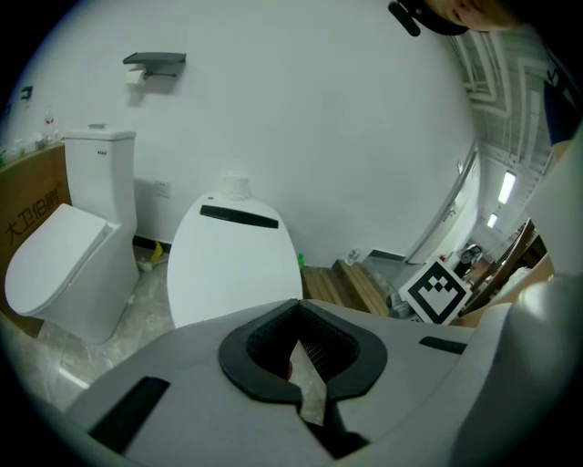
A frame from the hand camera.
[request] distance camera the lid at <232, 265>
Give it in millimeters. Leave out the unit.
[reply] 347
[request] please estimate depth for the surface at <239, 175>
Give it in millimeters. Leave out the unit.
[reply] 504
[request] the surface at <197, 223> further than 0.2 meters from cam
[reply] yes
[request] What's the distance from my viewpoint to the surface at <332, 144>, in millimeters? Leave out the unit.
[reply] 618
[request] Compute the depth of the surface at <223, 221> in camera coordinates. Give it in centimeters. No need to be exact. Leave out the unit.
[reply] 44
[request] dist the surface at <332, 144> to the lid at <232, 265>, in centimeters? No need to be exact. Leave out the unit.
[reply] 70
